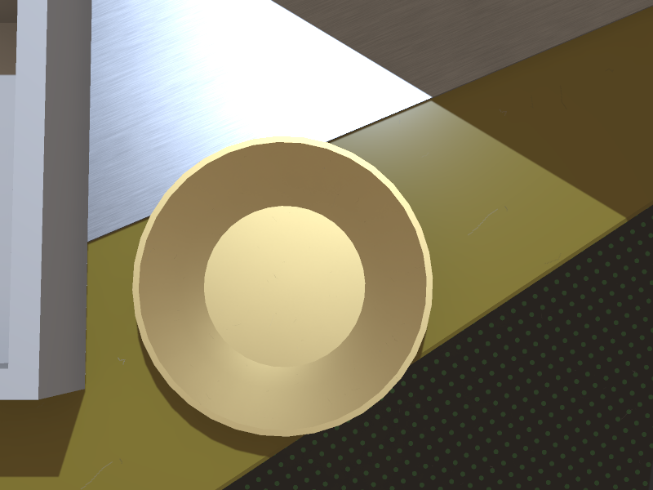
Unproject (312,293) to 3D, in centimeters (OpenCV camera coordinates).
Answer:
(-0.7, 2.4, 47.4)

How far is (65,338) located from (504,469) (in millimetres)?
866

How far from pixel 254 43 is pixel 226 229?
97mm

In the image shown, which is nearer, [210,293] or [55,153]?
[55,153]

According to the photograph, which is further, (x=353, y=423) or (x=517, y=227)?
(x=353, y=423)

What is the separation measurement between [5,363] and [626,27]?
36.0 cm

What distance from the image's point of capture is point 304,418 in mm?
452

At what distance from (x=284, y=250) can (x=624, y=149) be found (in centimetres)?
18.2

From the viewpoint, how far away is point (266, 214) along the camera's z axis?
47.7cm

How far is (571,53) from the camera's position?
0.488m

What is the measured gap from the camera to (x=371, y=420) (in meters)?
1.201

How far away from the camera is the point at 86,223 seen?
47.7cm

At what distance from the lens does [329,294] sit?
0.473 meters

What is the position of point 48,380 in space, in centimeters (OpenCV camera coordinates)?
(-12.1, 5.9, 41.1)

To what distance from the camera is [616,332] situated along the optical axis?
120.9 cm

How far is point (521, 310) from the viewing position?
1.212 meters

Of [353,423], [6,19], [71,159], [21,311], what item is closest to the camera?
[21,311]
